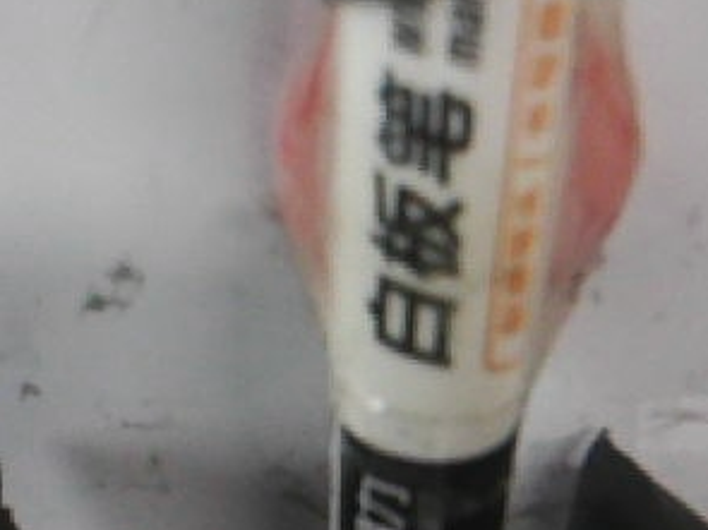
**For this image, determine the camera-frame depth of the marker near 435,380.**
0.084 m or so.

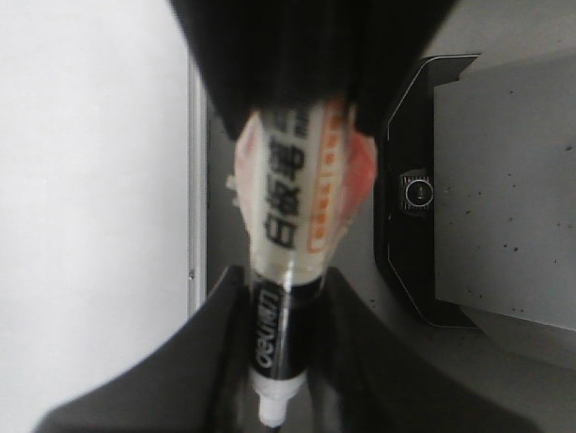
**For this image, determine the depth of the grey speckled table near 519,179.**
0.576 m or so.

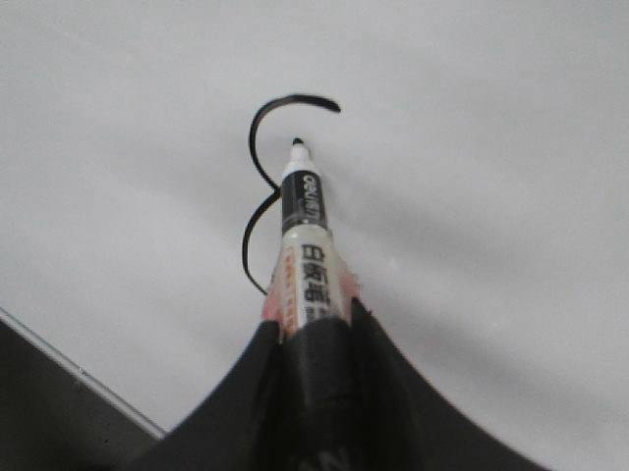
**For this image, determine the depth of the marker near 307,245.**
0.134 m or so.

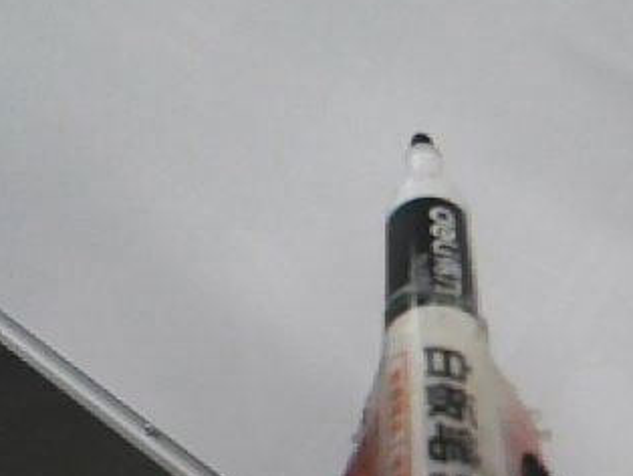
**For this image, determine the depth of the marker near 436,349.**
0.131 m or so.

